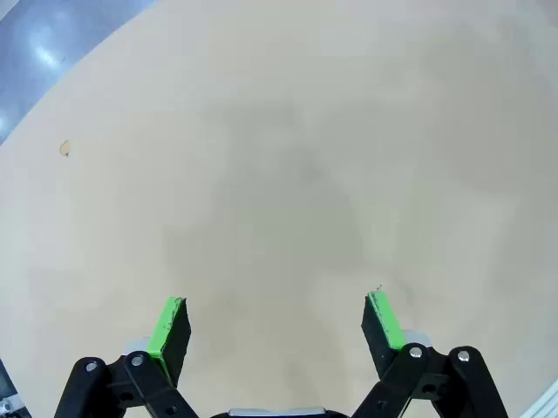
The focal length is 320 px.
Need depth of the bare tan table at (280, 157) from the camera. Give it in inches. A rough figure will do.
10in
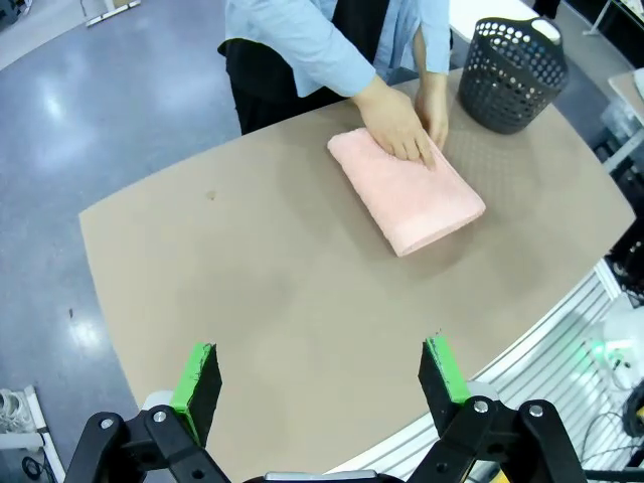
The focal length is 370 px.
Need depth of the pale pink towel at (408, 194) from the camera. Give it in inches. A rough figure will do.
23in
